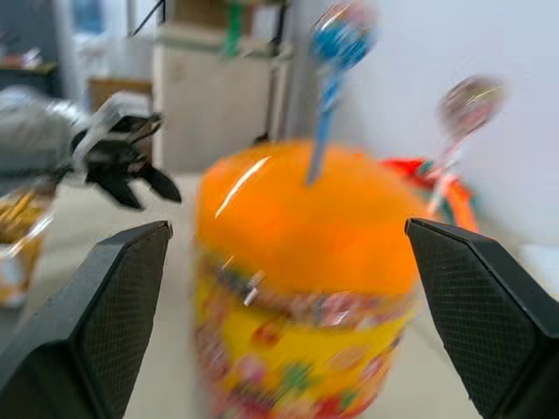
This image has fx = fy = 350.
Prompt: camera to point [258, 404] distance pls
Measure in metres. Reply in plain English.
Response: The camera sees point [258, 404] at a depth of 0.192 m.

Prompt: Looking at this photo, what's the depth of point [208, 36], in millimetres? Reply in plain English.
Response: Looking through the camera, point [208, 36] is about 927 mm away.

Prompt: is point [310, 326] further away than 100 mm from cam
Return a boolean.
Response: True

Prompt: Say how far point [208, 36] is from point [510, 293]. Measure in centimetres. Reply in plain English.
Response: A string stretched from point [208, 36] to point [510, 293] would measure 101.6 cm.

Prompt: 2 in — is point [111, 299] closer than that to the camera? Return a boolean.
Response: False

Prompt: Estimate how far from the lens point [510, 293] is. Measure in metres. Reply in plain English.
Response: From the viewpoint of this photo, point [510, 293] is 0.062 m away.

